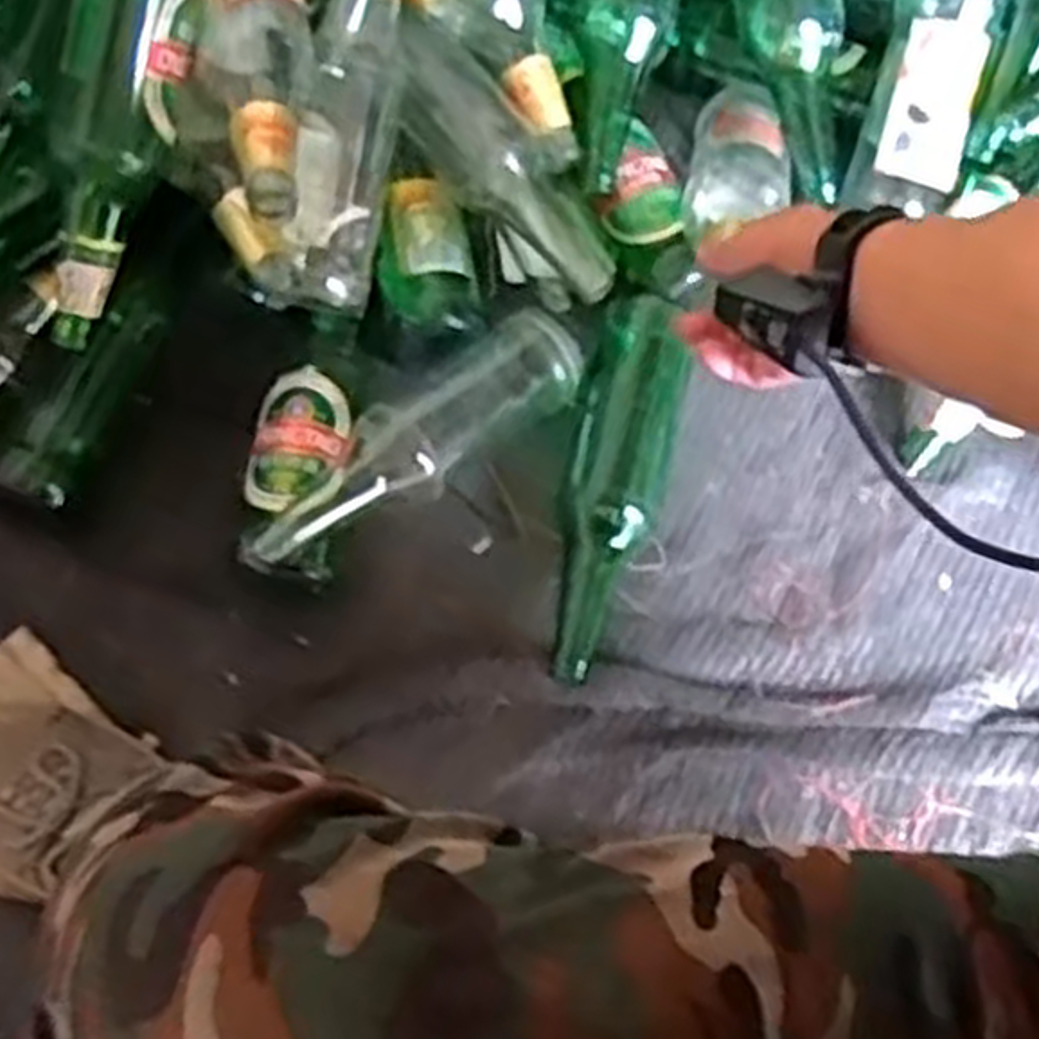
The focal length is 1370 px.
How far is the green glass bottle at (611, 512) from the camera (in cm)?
87.8
